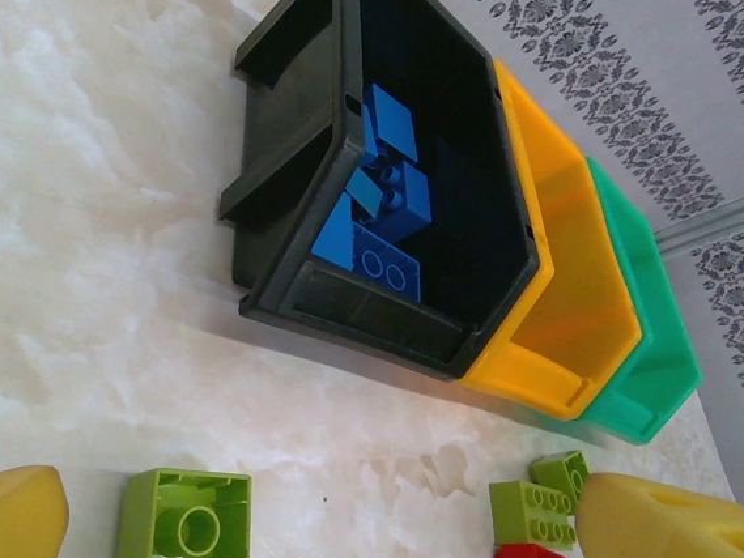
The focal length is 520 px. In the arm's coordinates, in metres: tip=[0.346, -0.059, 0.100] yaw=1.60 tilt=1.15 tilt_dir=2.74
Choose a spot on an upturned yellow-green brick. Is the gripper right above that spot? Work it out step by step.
Upturned yellow-green brick: pixel (185, 531)
Going straight down, the gripper lands at: (147, 528)
Gap right in the image: about 0.013 m
Gap up in the image: about 0.001 m
Image right, in the arm's axes = (cos(yaw), sin(yaw)) = (cos(1.60), sin(1.60)) = (-0.029, 1.000)
Image up, in the arm's axes = (-sin(yaw), cos(yaw)) = (-1.000, -0.029)
Move = gap right * image right + gap up * image up = 0.013 * (-0.029, 1.000) + 0.001 * (-1.000, -0.029) = (-0.001, 0.013) m
New position = tip + move = (0.346, -0.059) + (-0.001, 0.013) = (0.345, -0.046) m
Length of the move = sqrt((-0.001)^2 + 0.013^2) = 0.013 m
Lined up (within 0.02 m)? 0.013 < 0.02, so yes
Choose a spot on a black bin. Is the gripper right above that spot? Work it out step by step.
Black bin: pixel (365, 311)
Going straight down, the gripper lands at: (147, 528)
Gap right in the image: about 0.063 m
Gap up in the image: about 0.082 m
Image right, in the arm's axes = (cos(yaw), sin(yaw)) = (cos(1.60), sin(1.60)) = (-0.029, 1.000)
Image up, in the arm's axes = (-sin(yaw), cos(yaw)) = (-1.000, -0.029)
Move = gap right * image right + gap up * image up = 0.063 * (-0.029, 1.000) + 0.082 * (-1.000, -0.029) = (-0.084, 0.061) m
New position = tip + move = (0.346, -0.059) + (-0.084, 0.061) = (0.262, 0.002) m
Length of the move = sqrt((-0.084)^2 + 0.061^2) = 0.104 m
Lined up (within 0.02 m)? 0.104 >= 0.02, so no
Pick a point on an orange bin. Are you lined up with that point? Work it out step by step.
Orange bin: pixel (561, 305)
Going straight down, the gripper lands at: (147, 528)
Gap right in the image: about 0.241 m
Gap up in the image: about 0.152 m
Image right, in the arm's axes = (cos(yaw), sin(yaw)) = (cos(1.60), sin(1.60)) = (-0.029, 1.000)
Image up, in the arm's axes = (-sin(yaw), cos(yaw)) = (-1.000, -0.029)
Move = gap right * image right + gap up * image up = 0.241 * (-0.029, 1.000) + 0.152 * (-1.000, -0.029) = (-0.159, 0.237) m
New position = tip + move = (0.346, -0.059) + (-0.159, 0.237) = (0.187, 0.178) m
Length of the move = sqrt((-0.159)^2 + 0.237^2) = 0.285 m
Lined up (within 0.02 m)? 0.285 >= 0.02, so no
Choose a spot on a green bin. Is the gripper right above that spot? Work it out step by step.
Green bin: pixel (653, 363)
Going straight down, the gripper lands at: (147, 528)
Gap right in the image: about 0.360 m
Gap up in the image: about 0.143 m
Image right, in the arm's axes = (cos(yaw), sin(yaw)) = (cos(1.60), sin(1.60)) = (-0.029, 1.000)
Image up, in the arm's axes = (-sin(yaw), cos(yaw)) = (-1.000, -0.029)
Move = gap right * image right + gap up * image up = 0.360 * (-0.029, 1.000) + 0.143 * (-1.000, -0.029) = (-0.153, 0.356) m
New position = tip + move = (0.346, -0.059) + (-0.153, 0.356) = (0.193, 0.297) m
Length of the move = sqrt((-0.153)^2 + 0.356^2) = 0.387 m
Lined up (within 0.02 m)? 0.387 >= 0.02, so no
